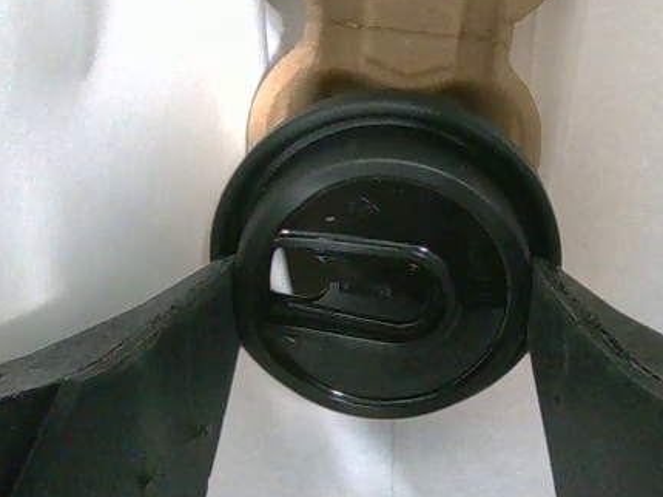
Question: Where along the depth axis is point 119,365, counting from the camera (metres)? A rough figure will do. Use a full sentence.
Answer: From where the picture was taken, point 119,365 is about 0.09 metres away.

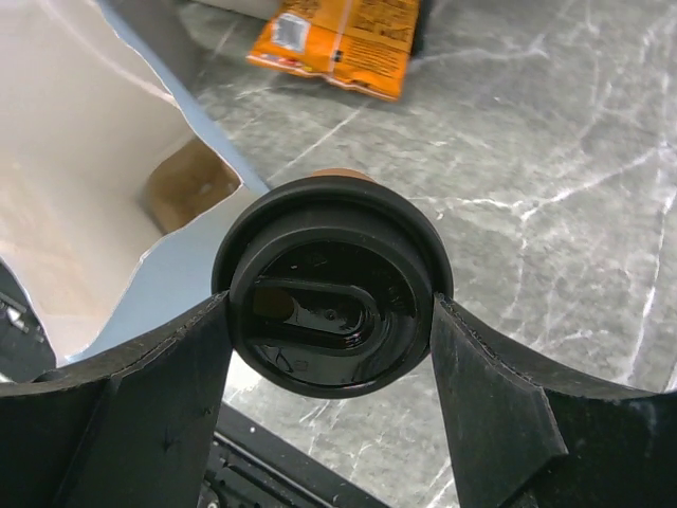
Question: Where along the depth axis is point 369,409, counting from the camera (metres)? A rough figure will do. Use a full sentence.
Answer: From where the picture was taken, point 369,409 is about 0.41 metres away.

